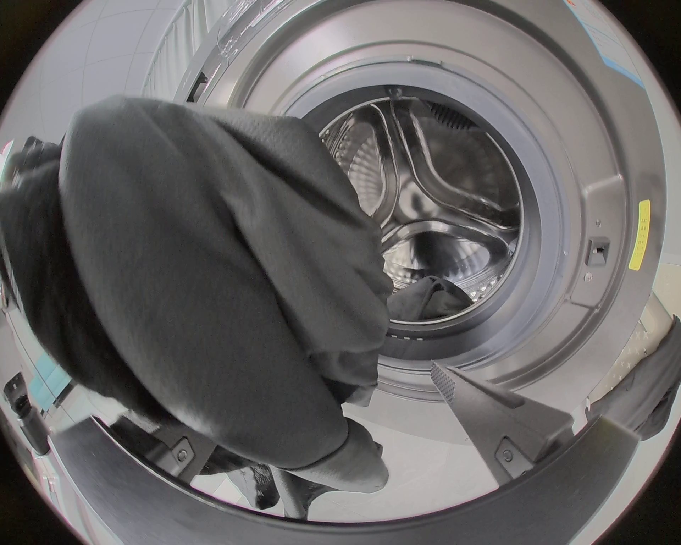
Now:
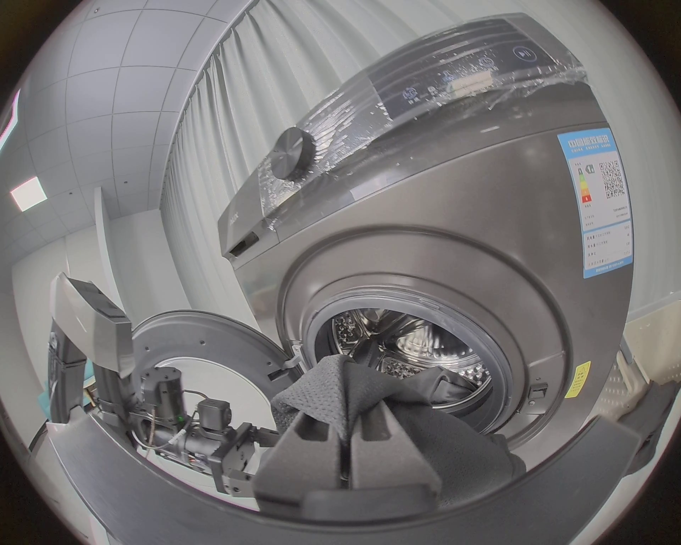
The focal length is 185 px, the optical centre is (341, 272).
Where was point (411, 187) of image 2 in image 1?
out of view
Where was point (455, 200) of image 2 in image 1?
out of view
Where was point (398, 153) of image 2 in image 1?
out of view
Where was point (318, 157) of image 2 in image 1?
out of view
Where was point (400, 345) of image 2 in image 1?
[381, 265]
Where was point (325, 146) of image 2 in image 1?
out of view
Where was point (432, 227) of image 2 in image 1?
out of view
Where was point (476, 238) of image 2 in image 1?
out of view
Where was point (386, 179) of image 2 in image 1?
out of view
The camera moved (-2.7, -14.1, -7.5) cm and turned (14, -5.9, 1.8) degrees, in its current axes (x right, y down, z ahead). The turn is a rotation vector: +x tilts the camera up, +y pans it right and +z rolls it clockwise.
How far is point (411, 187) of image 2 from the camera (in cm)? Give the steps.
In image 1: out of view, so can't triangulate
Depth by eye ≈ 13.5 cm
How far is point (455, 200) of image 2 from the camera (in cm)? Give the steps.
In image 1: out of view, so can't triangulate
Depth by eye ≈ 12.1 cm
